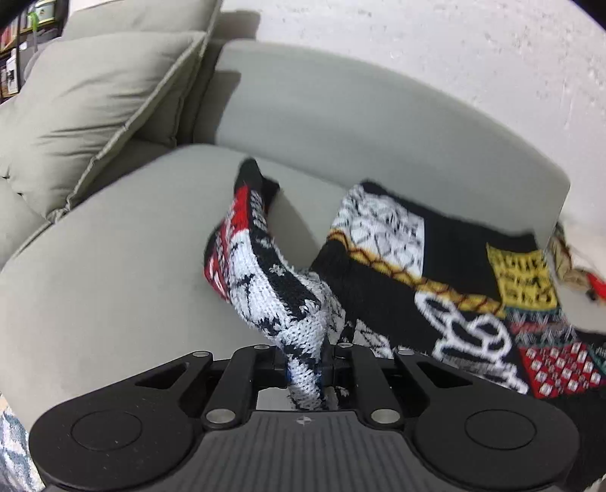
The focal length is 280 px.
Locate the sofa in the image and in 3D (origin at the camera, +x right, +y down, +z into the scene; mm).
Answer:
[114,265], at (-226, 9, 280)

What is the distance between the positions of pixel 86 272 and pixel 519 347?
1.875ft

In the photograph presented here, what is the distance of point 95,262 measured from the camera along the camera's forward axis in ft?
0.905

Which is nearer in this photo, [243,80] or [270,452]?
[270,452]

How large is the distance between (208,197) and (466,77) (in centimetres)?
61.5

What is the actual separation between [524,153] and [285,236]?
0.524 metres

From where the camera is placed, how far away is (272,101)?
21.76 inches

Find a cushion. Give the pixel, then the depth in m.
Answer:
[95, 114], 0.359 m

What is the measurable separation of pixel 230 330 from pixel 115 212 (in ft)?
0.856

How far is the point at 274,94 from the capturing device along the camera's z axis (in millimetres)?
545

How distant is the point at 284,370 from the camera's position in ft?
0.312

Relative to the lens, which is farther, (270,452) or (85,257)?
(85,257)

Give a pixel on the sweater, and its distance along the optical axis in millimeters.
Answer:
[436,265], 391 millimeters

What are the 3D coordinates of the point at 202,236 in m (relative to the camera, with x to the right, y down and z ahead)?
(-0.132, -0.028, 0.345)

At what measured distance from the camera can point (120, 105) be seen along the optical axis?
0.378 metres

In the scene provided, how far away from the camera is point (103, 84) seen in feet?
1.176

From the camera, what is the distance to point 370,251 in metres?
0.377

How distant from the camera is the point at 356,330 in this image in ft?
0.922

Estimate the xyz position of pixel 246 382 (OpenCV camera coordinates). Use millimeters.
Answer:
(-17, 35, 74)

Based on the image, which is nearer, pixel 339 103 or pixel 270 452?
pixel 270 452
